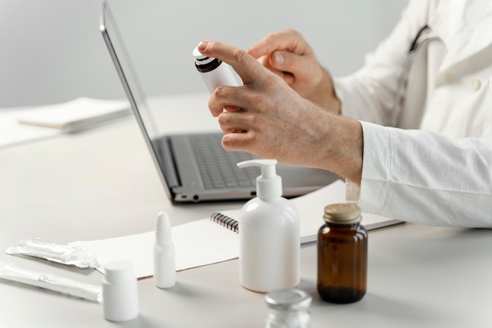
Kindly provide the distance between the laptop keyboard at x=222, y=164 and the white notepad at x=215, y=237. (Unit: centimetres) 34.7cm
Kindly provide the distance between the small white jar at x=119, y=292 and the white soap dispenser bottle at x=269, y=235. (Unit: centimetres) 17.8cm
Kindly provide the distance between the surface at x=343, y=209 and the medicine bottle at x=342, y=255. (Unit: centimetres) 5.3cm
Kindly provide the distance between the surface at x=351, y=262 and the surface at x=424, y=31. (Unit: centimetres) 79.7cm
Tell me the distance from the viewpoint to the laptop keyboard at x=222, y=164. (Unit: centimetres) 173.0cm
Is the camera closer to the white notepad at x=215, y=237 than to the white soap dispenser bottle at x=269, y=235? nope
